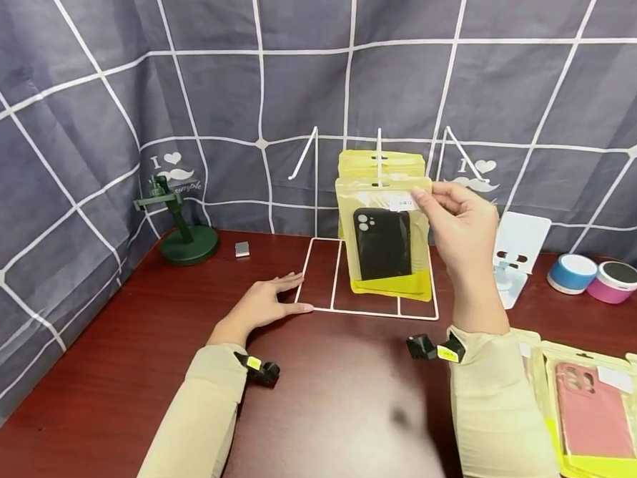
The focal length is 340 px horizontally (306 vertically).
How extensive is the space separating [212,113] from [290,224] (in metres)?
0.301

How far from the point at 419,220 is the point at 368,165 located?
12.2cm

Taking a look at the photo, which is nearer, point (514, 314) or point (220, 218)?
point (514, 314)

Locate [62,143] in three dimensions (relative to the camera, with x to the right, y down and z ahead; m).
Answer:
(-0.368, -0.153, 0.484)

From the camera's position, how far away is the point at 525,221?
22.64 inches

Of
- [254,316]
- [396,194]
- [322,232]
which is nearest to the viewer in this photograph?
[396,194]

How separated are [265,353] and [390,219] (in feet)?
1.045

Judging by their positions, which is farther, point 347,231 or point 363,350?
point 363,350

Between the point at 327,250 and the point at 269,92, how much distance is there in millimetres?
365

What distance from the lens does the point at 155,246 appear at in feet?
2.504

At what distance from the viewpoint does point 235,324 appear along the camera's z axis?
20.91 inches

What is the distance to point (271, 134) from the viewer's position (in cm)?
61.7

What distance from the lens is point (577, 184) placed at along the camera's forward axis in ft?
1.955

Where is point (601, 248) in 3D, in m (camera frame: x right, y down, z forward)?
(0.580, 0.021, 0.702)

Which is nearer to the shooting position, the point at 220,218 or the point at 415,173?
the point at 415,173

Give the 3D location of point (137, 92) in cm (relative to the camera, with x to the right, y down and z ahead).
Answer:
(-31.0, -27.9, 57.8)

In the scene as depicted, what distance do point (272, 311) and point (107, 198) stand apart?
1.151 feet

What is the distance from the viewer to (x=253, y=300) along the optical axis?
56.6 cm

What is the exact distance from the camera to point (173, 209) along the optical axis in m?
0.678

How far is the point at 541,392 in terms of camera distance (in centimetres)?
48.7

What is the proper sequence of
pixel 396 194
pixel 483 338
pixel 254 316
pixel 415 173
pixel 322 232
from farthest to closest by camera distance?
pixel 322 232, pixel 254 316, pixel 415 173, pixel 396 194, pixel 483 338

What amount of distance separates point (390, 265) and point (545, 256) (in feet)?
1.485

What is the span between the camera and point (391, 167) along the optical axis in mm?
480
